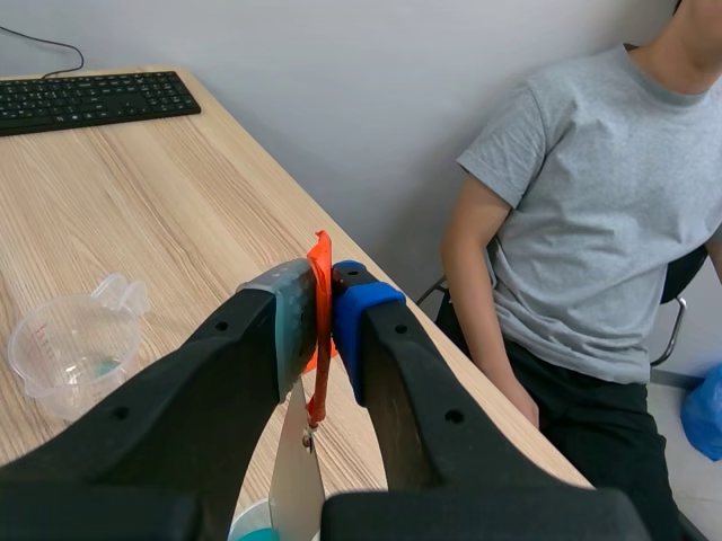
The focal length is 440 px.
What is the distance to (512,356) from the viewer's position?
79.9cm

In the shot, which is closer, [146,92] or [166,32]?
[146,92]

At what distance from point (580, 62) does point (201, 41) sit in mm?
672

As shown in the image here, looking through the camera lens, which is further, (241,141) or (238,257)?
(241,141)

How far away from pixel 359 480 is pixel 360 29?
72.5cm

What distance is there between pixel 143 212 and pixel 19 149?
196 millimetres

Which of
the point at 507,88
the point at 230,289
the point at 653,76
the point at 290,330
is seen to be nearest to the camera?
the point at 290,330

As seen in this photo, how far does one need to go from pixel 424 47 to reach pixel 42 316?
2.386 ft

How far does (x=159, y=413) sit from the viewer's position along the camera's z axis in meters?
0.063

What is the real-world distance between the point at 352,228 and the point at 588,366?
2.002 ft

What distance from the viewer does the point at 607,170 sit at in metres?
0.725

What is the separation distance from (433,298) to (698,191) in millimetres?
637

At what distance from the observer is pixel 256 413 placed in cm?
9.7

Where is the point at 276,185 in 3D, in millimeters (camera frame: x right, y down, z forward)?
(-141, -129, 688)

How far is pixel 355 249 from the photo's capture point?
2.106ft

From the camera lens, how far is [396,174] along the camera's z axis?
3.267 ft

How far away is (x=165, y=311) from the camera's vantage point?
492mm

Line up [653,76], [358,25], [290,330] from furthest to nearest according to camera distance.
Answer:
1. [358,25]
2. [653,76]
3. [290,330]

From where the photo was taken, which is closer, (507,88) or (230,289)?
(230,289)

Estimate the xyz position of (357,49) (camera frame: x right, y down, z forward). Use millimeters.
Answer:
(-20, -403, 805)

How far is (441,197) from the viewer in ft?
3.415

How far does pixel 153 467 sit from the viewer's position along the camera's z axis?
0.205 ft

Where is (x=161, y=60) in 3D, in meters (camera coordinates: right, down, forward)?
(-0.387, -0.391, 0.821)
